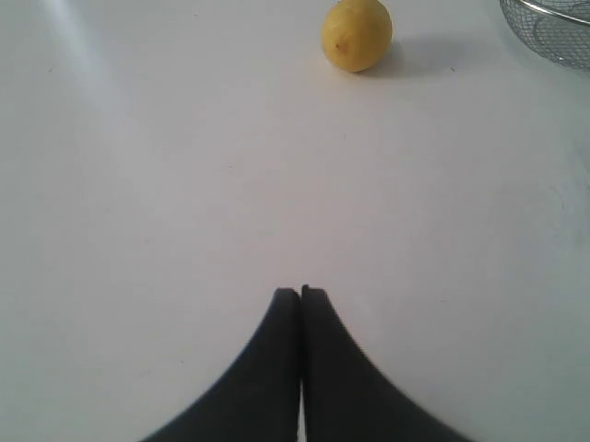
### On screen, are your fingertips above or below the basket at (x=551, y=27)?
below

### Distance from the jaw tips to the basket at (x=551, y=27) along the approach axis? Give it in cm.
27.5

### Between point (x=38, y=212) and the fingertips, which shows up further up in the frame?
point (x=38, y=212)

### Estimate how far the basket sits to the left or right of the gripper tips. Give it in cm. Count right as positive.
19.6

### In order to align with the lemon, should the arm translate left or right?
right

